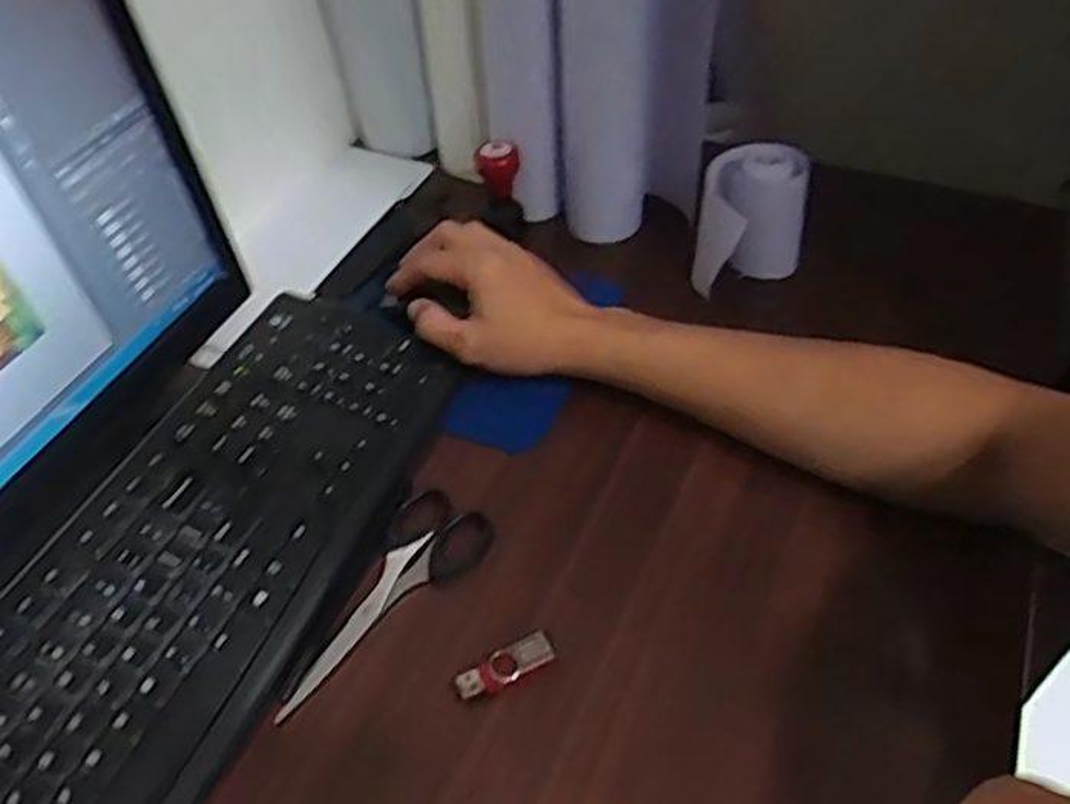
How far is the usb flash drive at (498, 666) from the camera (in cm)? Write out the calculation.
Opposite edges: (457, 694), (550, 641)
Actual size across the view: about 5.5 cm
Size in the image = sqrt((550 - 457)^2 + (694 - 641)^2) = 107 px
Focal length: about 890 px
Depth = focal length * actual size / size in the image = 890 * 5.5 / 107 = 45.7 cm
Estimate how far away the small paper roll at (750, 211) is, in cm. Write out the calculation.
Opposite edges: (728, 150), (708, 298)
Actual size across the view: about 10.7 cm
Size in the image = sqrt((728 - 708)^2 + (298 - 150)^2) = 149 px
Depth = focal length * actual size / size in the image = 890 * 10.7 / 149 = 63.9 cm
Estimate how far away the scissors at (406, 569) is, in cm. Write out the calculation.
Opposite edges: (276, 713), (494, 535)
Actual size across the view: about 15.6 cm
Size in the image = sqrt((494 - 276)^2 + (713 - 535)^2) = 281 px
Depth = focal length * actual size / size in the image = 890 * 15.6 / 281 = 49.4 cm
